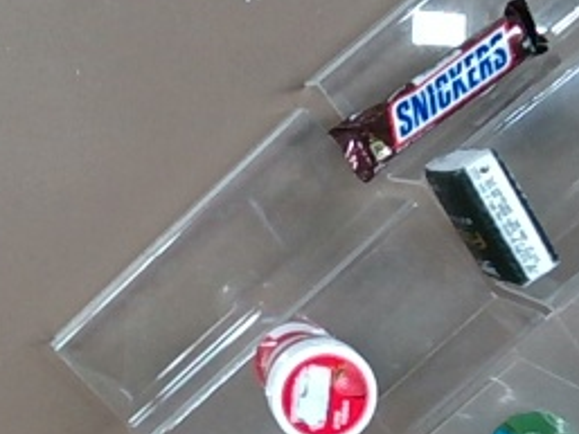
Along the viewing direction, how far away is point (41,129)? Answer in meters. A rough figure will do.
0.59
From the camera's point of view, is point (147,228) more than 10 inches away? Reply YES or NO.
YES
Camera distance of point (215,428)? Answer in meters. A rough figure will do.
0.58
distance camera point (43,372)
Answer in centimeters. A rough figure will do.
59
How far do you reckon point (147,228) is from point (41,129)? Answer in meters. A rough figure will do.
0.10
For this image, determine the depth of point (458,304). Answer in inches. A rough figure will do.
25
